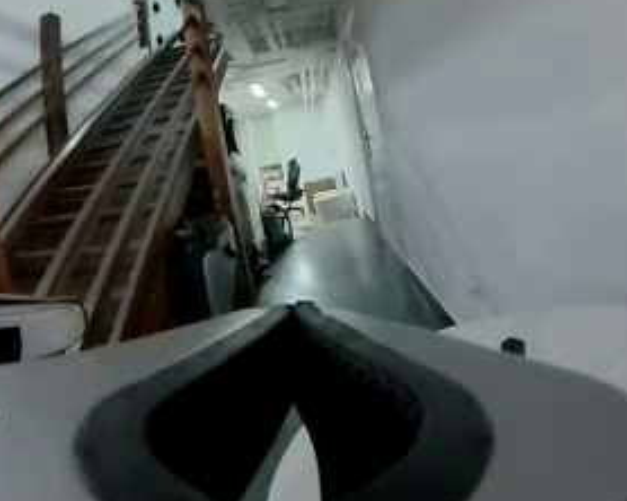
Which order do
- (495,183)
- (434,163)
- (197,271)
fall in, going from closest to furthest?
1. (495,183)
2. (434,163)
3. (197,271)

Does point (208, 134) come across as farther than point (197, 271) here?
Yes

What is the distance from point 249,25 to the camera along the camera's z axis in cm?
286.1

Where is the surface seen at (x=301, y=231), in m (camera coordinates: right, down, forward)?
(-0.143, -0.216, 4.007)

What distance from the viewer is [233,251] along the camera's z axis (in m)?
2.122

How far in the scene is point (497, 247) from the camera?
3.534 feet

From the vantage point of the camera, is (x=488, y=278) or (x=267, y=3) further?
(x=267, y=3)

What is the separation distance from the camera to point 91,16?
103.07 inches

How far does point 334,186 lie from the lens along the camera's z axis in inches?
155.65

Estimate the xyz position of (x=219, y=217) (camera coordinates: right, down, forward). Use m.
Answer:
(-0.588, -0.190, 2.114)

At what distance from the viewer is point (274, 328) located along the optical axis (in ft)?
0.353

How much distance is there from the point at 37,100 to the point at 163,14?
8.547ft

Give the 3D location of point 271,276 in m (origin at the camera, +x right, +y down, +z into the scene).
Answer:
(-0.355, 0.228, 3.004)

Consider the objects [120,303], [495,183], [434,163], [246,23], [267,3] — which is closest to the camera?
[495,183]

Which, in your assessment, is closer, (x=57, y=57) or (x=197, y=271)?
(x=197, y=271)

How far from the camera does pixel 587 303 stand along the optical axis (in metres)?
0.676

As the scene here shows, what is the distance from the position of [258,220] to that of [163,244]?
5.271 feet

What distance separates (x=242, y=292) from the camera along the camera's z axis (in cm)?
234.3

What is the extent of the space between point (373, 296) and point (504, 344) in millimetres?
2006

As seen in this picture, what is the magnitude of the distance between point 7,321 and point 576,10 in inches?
32.90

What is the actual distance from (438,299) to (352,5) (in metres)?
2.166

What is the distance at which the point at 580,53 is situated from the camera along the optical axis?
472 mm

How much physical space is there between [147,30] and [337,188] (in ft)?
10.566
